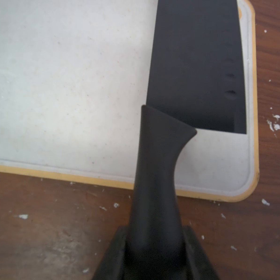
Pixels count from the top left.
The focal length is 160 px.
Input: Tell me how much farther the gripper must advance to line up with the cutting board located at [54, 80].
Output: Estimated 8.2 cm.
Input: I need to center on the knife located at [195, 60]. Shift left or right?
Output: Right, I think.
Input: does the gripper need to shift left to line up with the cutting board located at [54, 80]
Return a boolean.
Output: true
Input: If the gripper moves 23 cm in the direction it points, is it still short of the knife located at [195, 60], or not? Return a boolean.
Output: false
